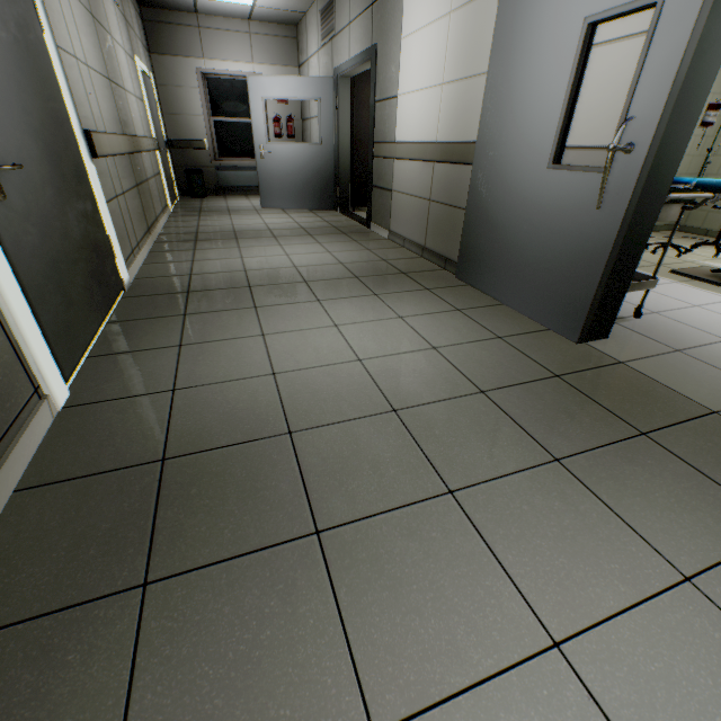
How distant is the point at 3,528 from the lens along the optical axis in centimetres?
116

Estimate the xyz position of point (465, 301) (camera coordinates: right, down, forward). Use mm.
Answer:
(877, -493, 3002)

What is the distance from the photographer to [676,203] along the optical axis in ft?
7.54

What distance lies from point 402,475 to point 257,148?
691 cm

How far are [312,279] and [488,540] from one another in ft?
8.99

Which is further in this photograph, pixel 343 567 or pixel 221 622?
pixel 343 567

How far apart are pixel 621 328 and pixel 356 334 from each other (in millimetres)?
1920

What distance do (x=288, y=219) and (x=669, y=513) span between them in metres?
6.18

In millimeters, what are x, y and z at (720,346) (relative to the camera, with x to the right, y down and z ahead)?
(2391, -94, 2395)

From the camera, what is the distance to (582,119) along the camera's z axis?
217 cm

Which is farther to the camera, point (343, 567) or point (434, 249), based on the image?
point (434, 249)

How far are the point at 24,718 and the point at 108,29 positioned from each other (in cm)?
586

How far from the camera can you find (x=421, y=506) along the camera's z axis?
127cm

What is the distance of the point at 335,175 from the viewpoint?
21.6ft

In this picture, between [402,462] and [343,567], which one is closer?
[343,567]

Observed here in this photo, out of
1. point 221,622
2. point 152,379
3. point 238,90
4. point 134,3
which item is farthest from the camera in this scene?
point 238,90

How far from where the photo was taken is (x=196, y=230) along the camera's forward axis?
520 centimetres

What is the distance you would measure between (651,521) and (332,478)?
1.12m

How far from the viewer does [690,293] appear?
330cm

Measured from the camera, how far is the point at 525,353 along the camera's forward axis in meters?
2.25

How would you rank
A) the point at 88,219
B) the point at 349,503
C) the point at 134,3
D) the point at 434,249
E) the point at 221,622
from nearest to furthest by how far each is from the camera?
the point at 221,622 < the point at 349,503 < the point at 88,219 < the point at 434,249 < the point at 134,3

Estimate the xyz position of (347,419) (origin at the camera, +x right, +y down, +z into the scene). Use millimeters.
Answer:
(-60, 273, 1663)

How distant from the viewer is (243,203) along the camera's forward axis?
25.3 feet
